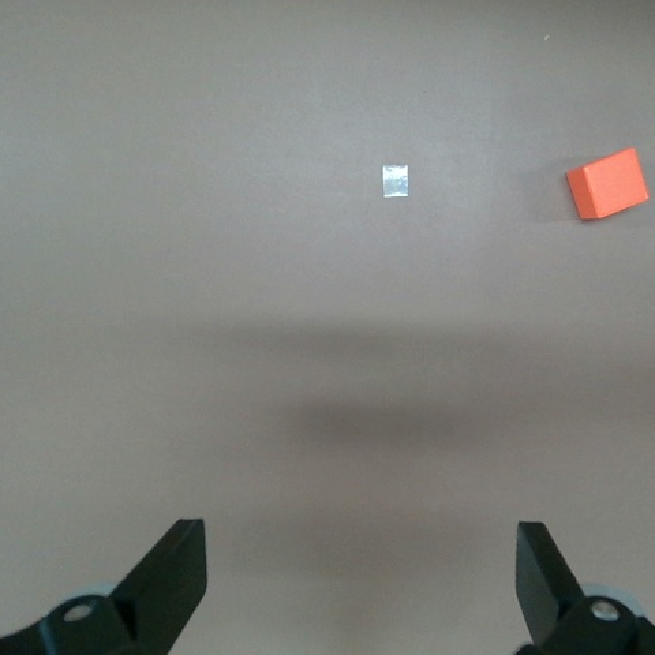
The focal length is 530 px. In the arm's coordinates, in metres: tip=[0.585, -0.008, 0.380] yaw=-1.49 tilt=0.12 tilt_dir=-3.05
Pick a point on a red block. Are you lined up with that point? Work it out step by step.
Red block: at (607, 184)
Going straight down, the gripper lands at: (385, 315)
Error right in the picture ≈ 0.205 m
Error up in the picture ≈ 0.124 m
Picture right, in the arm's axes = (cos(yaw), sin(yaw)) = (cos(-1.49), sin(-1.49)) = (0.081, -0.997)
Picture up, in the arm's axes = (-sin(yaw), cos(yaw)) = (0.997, 0.081)
Move = error right × picture right + error up × picture up = 0.205 × (0.081, -0.997) + 0.124 × (0.997, 0.081) = (0.140, -0.194) m
New position = tip + move = (0.585, -0.008) + (0.140, -0.194) = (0.725, -0.202) m
Distance to move = √(0.140² + (-0.194)²) = 0.239 m
Lined up (within 0.02 m)? 0.239 ≥ 0.02, so no
